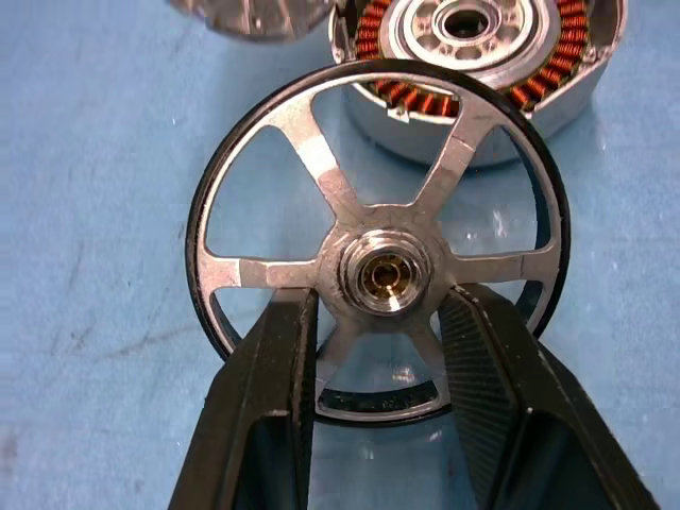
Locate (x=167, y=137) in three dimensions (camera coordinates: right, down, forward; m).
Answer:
(-0.077, -0.054, 0.184)

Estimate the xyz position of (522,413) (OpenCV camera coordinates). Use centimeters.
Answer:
(2.7, 2.3, 6.1)

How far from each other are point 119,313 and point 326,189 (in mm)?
107

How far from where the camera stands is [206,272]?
0.318 feet

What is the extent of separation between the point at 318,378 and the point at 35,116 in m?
0.204

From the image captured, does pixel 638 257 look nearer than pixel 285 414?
No

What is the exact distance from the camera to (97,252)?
0.168 meters

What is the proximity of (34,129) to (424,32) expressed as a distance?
18.8cm

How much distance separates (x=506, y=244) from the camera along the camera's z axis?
0.467 feet

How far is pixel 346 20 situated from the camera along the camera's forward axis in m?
0.153

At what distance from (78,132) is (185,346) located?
0.125 meters

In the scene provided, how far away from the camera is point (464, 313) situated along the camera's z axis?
0.084 m

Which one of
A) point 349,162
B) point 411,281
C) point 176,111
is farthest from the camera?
point 176,111

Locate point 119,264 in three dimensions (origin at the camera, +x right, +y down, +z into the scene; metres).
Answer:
(-0.087, 0.002, 0.164)

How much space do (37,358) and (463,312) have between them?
157mm

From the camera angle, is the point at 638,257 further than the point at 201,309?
Yes

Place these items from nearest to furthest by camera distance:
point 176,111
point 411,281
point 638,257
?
point 411,281, point 638,257, point 176,111

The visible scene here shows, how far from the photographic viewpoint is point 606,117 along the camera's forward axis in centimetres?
15.1

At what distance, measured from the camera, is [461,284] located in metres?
0.097

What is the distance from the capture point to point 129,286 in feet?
0.523

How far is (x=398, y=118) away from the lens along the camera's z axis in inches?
5.27

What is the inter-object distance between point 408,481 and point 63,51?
0.866 feet

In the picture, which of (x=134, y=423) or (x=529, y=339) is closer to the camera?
(x=529, y=339)
